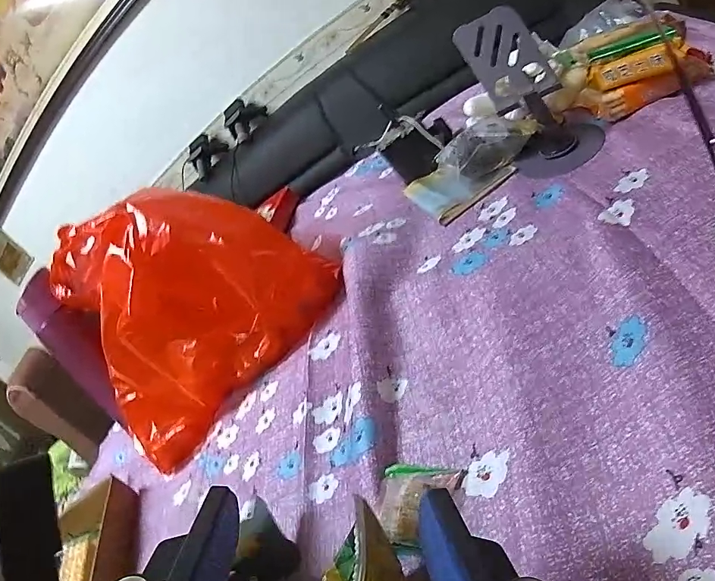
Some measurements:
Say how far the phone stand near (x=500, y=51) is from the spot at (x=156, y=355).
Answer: 37.6cm.
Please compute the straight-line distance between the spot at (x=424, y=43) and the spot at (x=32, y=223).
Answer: 202.3cm.
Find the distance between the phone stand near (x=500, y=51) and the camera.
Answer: 32.0cm.
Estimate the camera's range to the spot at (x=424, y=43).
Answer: 127.9cm.
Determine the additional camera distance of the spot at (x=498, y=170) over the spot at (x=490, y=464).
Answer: 19.0cm.
